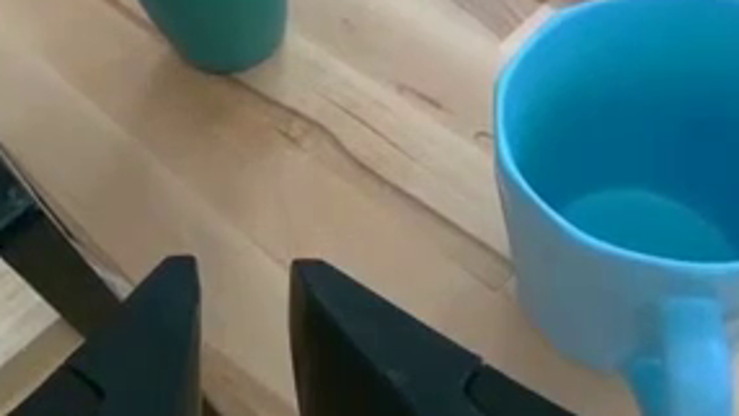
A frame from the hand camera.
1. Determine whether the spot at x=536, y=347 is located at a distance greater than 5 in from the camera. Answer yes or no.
yes
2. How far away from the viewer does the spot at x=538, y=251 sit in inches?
9.6
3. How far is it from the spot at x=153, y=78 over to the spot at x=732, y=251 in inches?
9.4
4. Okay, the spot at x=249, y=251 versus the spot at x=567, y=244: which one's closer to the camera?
spot at x=567, y=244
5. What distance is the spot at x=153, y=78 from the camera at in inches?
15.1
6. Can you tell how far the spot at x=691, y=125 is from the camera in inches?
11.0
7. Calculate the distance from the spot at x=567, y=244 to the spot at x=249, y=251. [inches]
5.7
